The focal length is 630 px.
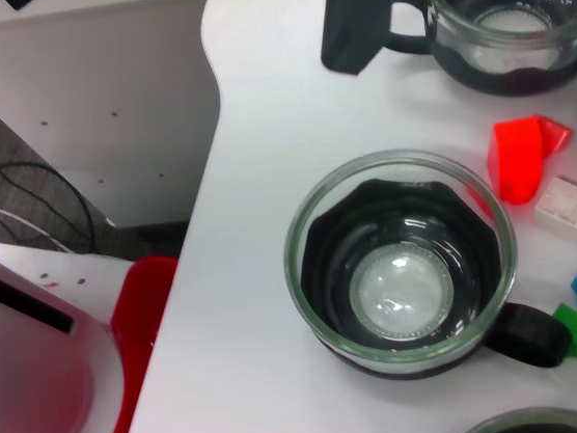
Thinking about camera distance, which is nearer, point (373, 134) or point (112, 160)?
point (373, 134)

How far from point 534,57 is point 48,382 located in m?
0.547

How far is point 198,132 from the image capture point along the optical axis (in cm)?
82.7

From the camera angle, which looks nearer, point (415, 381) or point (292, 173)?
point (415, 381)

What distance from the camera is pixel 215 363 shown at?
250mm

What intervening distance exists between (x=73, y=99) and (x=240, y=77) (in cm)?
51.3

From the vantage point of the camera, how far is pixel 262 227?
269 millimetres

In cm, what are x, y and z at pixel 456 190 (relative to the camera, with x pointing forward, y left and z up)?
(22.4, -6.0, 0.9)

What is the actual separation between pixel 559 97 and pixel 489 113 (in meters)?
0.029

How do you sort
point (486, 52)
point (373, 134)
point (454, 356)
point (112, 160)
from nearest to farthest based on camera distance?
point (454, 356) < point (486, 52) < point (373, 134) < point (112, 160)

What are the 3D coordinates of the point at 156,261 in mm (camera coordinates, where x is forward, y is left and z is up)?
(752, 157, -53)

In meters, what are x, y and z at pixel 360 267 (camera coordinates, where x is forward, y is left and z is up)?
(0.252, -0.029, -0.020)

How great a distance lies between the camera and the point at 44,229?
1.193m

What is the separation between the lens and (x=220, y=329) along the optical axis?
0.836ft

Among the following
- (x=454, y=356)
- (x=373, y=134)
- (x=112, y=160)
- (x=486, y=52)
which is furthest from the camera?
(x=112, y=160)

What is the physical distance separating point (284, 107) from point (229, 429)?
14.3 cm

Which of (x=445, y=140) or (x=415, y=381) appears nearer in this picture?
(x=415, y=381)

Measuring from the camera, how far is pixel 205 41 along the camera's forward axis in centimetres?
31.9

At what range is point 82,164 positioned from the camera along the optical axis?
0.903 m

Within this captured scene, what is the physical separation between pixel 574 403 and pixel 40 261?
0.777 metres

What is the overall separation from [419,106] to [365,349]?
0.392 ft

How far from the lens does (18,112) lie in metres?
0.782

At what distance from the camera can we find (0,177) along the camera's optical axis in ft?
4.155
